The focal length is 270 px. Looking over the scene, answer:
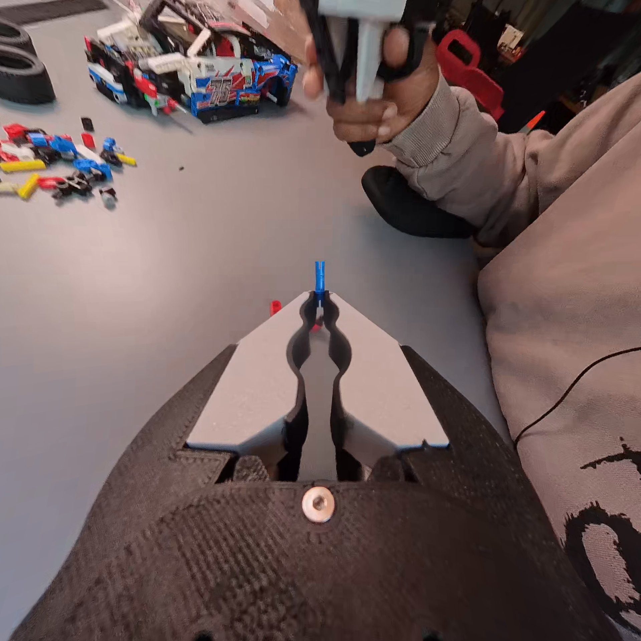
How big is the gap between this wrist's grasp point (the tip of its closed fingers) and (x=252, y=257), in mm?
106

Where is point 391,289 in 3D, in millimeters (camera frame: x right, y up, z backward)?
(73, 32, -277)

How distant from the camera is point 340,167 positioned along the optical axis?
37.6cm

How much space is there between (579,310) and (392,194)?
0.771ft

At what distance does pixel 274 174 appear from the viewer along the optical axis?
30.8 cm

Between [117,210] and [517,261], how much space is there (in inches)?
14.23

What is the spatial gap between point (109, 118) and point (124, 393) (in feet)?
0.894

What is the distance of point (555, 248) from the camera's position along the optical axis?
9.43 inches

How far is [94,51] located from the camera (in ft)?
0.832

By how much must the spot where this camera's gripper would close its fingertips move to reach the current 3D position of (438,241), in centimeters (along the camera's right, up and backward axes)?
(16.1, 9.4, -21.4)

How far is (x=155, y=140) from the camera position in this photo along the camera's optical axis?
0.264m

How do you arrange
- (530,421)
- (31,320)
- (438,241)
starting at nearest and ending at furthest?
(31,320) < (530,421) < (438,241)

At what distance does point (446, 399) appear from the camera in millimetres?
76

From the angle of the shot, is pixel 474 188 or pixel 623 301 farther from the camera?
pixel 474 188

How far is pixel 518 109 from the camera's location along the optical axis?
0.924 metres

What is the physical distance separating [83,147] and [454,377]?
1.219 feet

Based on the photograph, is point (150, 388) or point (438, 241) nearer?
point (150, 388)

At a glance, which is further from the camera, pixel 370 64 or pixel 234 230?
pixel 234 230

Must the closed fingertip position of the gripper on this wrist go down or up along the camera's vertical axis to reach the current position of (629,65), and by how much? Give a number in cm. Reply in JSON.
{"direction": "up", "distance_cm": 292.0}

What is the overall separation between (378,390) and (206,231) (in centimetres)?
21.2

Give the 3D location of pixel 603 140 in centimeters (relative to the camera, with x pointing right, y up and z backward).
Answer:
(26.8, 17.1, -25.4)

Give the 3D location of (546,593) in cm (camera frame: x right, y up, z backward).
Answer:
(3.4, -4.1, -4.0)

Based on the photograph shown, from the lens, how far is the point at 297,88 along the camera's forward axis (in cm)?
46.5

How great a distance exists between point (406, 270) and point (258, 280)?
0.564 ft

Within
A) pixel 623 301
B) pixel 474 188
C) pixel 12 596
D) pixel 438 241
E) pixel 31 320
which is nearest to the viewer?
pixel 12 596

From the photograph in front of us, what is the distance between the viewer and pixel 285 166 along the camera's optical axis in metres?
0.325

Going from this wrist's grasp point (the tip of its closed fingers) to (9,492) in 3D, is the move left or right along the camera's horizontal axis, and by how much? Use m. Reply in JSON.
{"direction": "left", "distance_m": 0.132}
